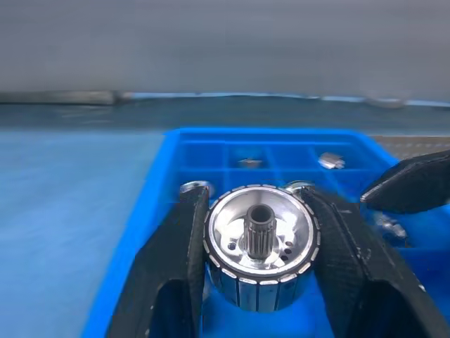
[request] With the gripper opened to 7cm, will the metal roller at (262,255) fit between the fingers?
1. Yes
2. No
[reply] 1. Yes
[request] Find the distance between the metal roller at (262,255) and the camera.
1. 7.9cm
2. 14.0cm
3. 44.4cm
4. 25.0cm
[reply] 1. 7.9cm
